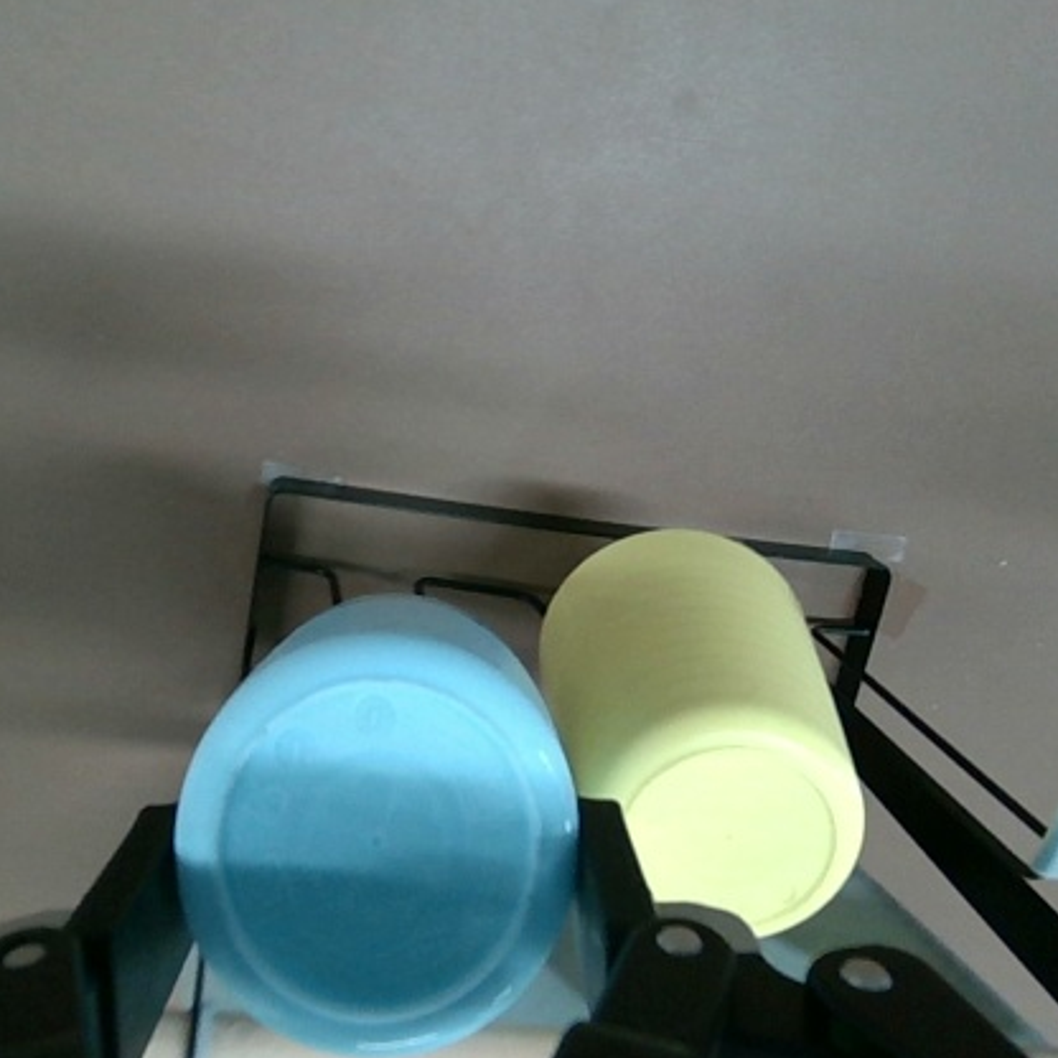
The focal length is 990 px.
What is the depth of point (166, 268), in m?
0.311
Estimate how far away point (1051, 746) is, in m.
0.415
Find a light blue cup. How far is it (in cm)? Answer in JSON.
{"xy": [382, 855], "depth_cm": 13.8}
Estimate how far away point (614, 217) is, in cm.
32.6
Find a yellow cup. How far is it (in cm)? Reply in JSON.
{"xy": [705, 715], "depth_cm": 19.1}
